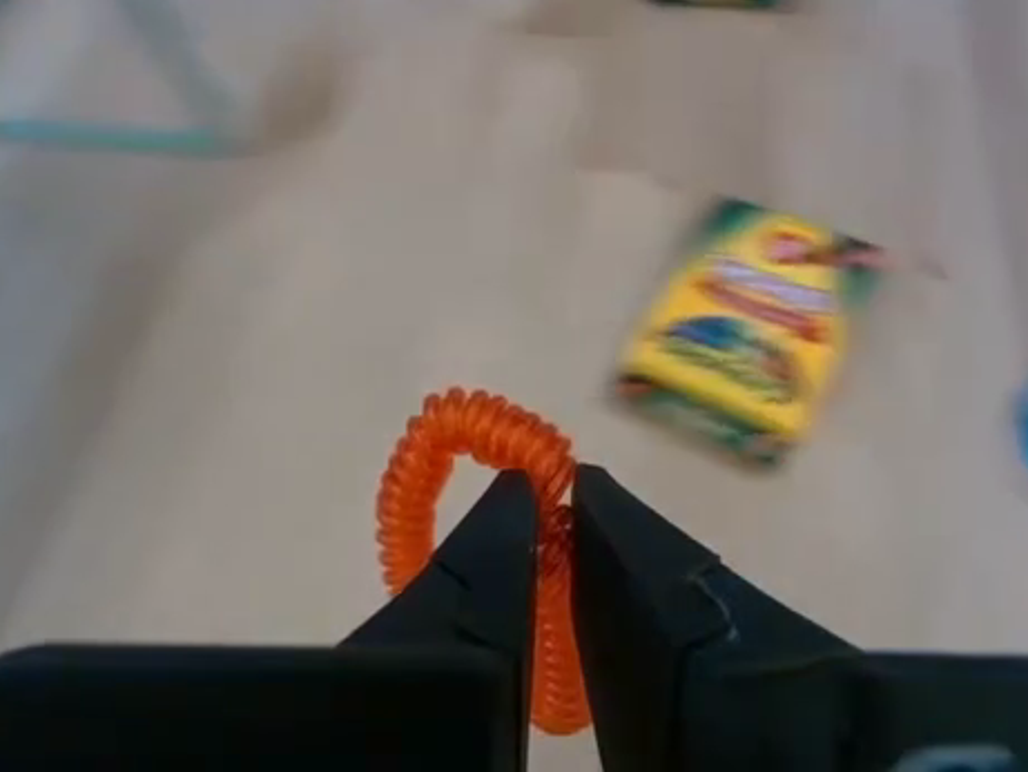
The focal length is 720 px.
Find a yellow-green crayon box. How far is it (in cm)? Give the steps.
Position in the image: (732, 355)
Opposite edges: (667, 287), (838, 365)
Apparent size = sqrt((838 - 667)**2 + (365 - 287)**2) = 188 px
Physical size ~ 7.4 cm
Depth = focal length * physical size / apparent size = 720 * 7.4 / 188 = 28.3 cm
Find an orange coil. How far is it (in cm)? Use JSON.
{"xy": [476, 425], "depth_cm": 11.5}
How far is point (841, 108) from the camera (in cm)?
35.8
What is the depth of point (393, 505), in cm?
12.2
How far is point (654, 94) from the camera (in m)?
0.379
